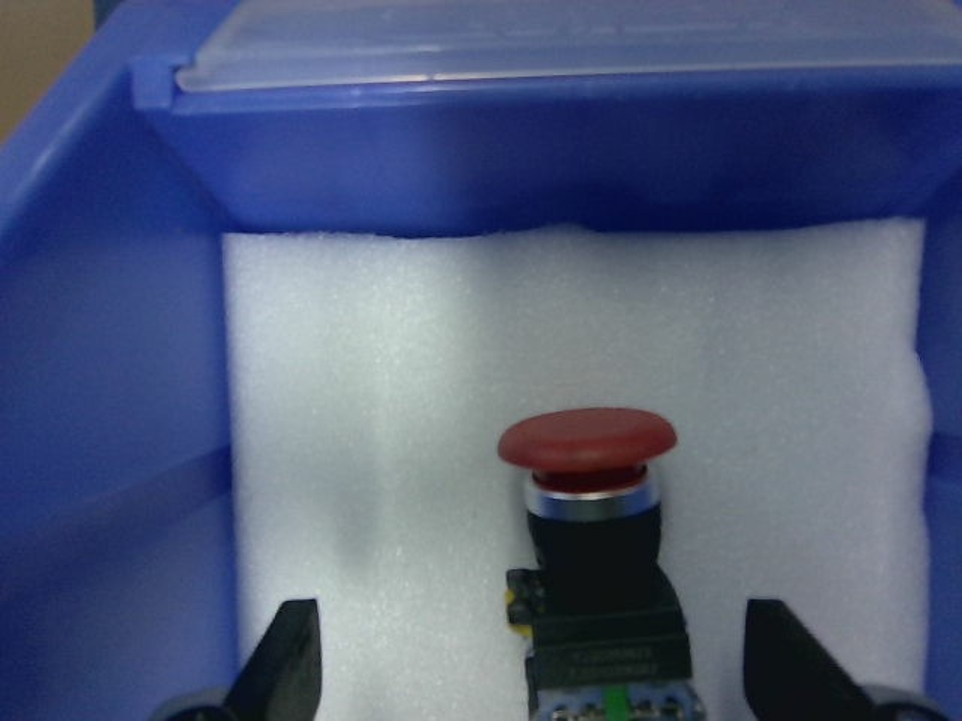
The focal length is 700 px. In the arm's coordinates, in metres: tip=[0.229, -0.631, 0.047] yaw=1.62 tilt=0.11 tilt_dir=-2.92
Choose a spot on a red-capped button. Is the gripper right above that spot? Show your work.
Red-capped button: at (606, 443)
Going straight down, the gripper lands at: (539, 613)
Offset right in the picture ≈ 0.013 m
Offset up in the picture ≈ 0.040 m
Picture right, in the arm's axes = (cos(yaw), sin(yaw)) = (cos(1.62), sin(1.62)) = (-0.049, 0.999)
Picture up, in the arm's axes = (-sin(yaw), cos(yaw)) = (-0.999, -0.049)
Move = offset right × picture right + offset up × picture up = 0.013 × (-0.049, 0.999) + 0.040 × (-0.999, -0.049) = (-0.041, 0.011) m
Target = tip + move = (0.229, -0.631) + (-0.041, 0.011) = (0.188, -0.620) m
Length of the move = √((-0.041)² + 0.011²) = 0.042 m
Lined up (within 0.02 m)? 0.042 ≥ 0.02, so no
